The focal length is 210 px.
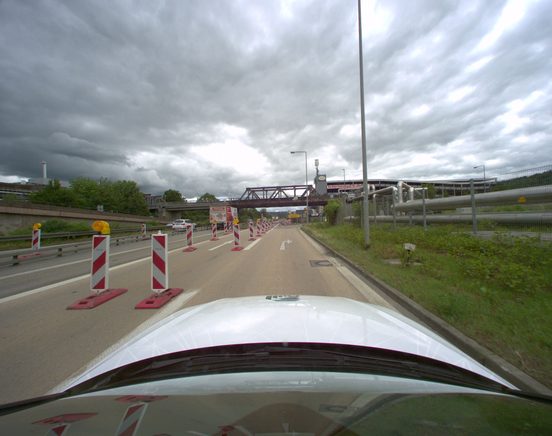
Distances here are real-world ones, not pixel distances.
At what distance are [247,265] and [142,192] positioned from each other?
223 ft

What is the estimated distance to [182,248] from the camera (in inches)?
438

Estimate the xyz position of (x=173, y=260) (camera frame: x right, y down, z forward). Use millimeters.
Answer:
(-4119, 1648, 7986)

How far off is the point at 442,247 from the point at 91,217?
4034 cm

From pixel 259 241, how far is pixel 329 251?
19.2 feet

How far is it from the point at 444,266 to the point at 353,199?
52295 mm

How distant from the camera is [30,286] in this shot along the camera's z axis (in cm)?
506

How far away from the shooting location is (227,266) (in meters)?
6.66

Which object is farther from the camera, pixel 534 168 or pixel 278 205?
pixel 278 205

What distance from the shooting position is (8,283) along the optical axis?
5427 millimetres

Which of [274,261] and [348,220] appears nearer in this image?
[274,261]

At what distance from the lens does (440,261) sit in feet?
19.1

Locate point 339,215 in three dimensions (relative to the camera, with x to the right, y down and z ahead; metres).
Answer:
(7.24, -0.19, 25.25)

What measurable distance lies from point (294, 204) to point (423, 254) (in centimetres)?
5909

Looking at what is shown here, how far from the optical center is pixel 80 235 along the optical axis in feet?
54.3

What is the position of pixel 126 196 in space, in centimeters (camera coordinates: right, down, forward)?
(-4325, -560, 5838)

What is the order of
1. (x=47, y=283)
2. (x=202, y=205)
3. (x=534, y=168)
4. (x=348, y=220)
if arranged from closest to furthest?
(x=47, y=283) → (x=534, y=168) → (x=348, y=220) → (x=202, y=205)

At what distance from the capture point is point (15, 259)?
29.5 feet

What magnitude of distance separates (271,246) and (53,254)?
32.1 feet

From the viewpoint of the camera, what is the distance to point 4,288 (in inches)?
194

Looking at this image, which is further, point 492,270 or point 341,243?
point 341,243

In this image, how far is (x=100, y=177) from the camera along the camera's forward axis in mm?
50817

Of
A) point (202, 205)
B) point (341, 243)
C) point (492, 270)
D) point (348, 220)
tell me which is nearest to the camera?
point (492, 270)
